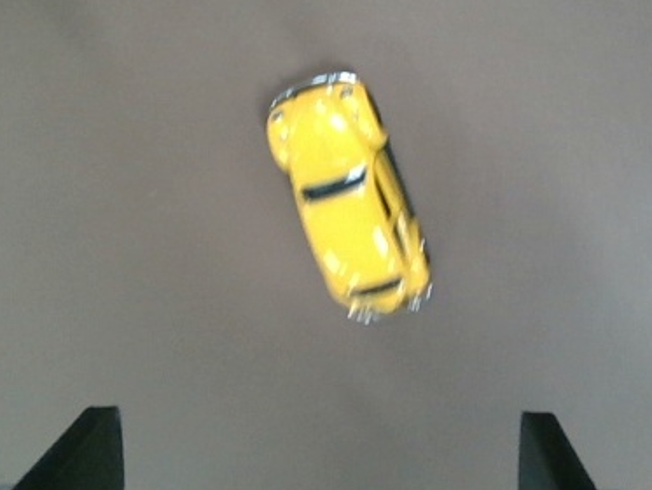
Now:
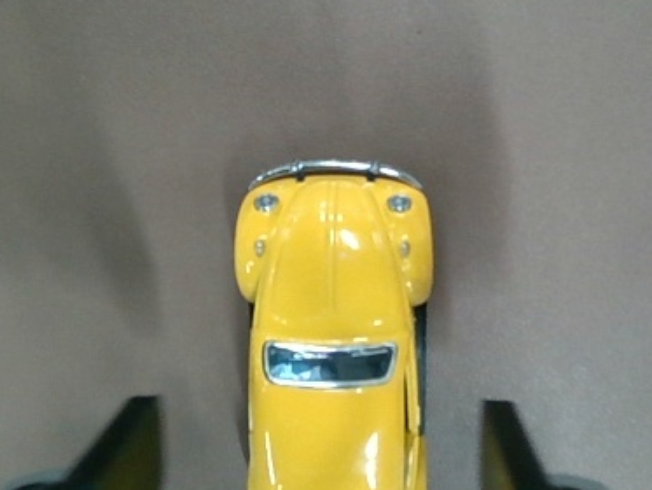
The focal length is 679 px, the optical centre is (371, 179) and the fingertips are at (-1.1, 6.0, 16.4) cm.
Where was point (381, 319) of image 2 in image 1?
[354, 157]
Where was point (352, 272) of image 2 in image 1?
[332, 138]
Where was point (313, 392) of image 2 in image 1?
[331, 207]
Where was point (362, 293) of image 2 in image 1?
[341, 147]
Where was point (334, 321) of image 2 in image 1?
[331, 166]
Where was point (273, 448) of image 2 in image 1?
[326, 248]
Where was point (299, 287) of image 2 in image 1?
[308, 155]
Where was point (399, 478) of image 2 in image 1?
[395, 241]
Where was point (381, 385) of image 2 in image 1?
[365, 191]
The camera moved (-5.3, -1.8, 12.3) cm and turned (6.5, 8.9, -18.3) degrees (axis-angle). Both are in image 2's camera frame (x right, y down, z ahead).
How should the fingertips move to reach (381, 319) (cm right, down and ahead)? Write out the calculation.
Match in image 1: (354, 157)
Lens distortion: small
With the camera's turn undone = (354, 157) rotated by (-6.5, -8.9, 18.3) degrees = (244, 212)
Parallax in x = 244 − 381 = -137 px
Pixels from centre = 244 − 371 = -127 px
Depth = (focal length × move right − pixels from centre × move ahead) / parallax = (679 × (-5.3) − (-127) × 12.3) / (-137) = (-3598.7 − (-1562.1)) / (-137) = -2036.6 / (-137) = 14.9 cm
Right of the camera = (x − centre x) × depth / focal length = (381 − 371) × 14.9 / 679 = 0.2 cm
Down from the camera = (y − centre y) × depth / focal length = (319 − 179) × 14.9 / 679 = 3.1 cm
Offset = (right, down, depth) − fingertips = (0.2, 3.1, 14.9) − (-1.1, 6.0, 16.4) = (1.3, -2.9, -1.5) cm
Would the fingertips close on that exact spot? no
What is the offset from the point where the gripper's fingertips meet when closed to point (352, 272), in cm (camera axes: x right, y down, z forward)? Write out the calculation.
Match in image 1: (332, 138)
Lens distortion: small
With the camera's turn undone = (332, 138) rotated by (-6.5, -8.9, 18.3) degrees = (229, 187)
Parallax in x = 229 − 352 = -123 px
Pixels from centre = 229 − 371 = -142 px
Depth = (focal length × move right − pixels from centre × move ahead) / parallax = (679 × (-5.3) − (-142) × 12.3) / (-123) = (-3598.7 − (-1746.6)) / (-123) = -1852.1 / (-123) = 15.1 cm
Right of the camera = (x − centre x) × depth / focal length = (352 − 371) × 15.1 / 679 = -0.4 cm
Down from the camera = (y − centre y) × depth / focal length = (272 − 179) × 15.1 / 679 = 2.1 cm
Offset = (right, down, depth) − fingertips = (-0.4, 2.1, 15.1) − (-1.1, 6.0, 16.4) = (0.7, -3.9, -1.3) cm
Would the fingertips close on that exact spot? no
